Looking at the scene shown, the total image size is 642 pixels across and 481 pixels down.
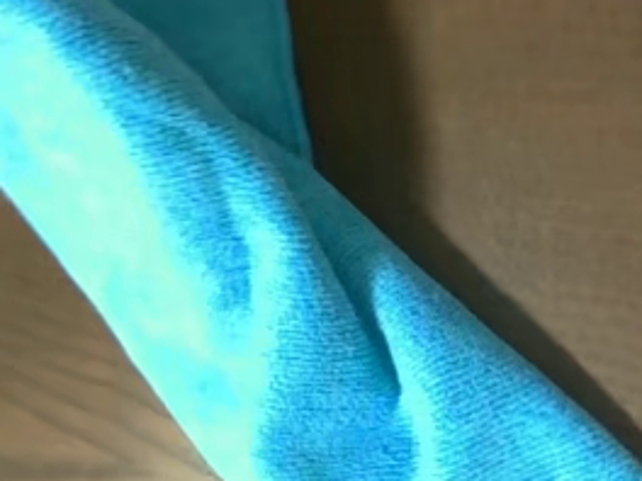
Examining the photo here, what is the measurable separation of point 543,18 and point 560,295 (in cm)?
7.7

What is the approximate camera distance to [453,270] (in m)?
0.23

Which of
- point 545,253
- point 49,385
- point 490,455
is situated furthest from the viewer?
point 49,385

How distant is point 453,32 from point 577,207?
0.06 meters

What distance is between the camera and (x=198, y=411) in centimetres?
22.9

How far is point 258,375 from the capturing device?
20.6cm

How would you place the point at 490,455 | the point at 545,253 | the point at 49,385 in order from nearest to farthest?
the point at 490,455 < the point at 545,253 < the point at 49,385

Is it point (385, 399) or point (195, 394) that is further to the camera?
point (195, 394)

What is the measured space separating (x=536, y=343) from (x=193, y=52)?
0.14m

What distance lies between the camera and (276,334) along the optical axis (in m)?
0.20

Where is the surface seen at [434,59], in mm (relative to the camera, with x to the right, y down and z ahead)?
(33, -53, 236)

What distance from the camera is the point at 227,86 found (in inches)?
10.09

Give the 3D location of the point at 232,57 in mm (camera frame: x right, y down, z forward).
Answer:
(-29, -59, 259)

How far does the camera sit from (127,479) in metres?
0.27

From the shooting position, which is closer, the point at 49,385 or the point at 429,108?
the point at 429,108

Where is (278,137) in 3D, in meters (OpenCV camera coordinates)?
(-0.013, -0.032, 0.248)

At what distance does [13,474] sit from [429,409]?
180mm

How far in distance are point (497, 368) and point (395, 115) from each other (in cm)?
8.4

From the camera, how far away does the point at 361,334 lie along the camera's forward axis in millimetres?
202

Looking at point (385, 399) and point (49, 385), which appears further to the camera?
point (49, 385)

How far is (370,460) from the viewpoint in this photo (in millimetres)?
203

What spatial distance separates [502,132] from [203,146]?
0.09 metres

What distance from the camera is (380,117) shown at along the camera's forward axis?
24.2 centimetres
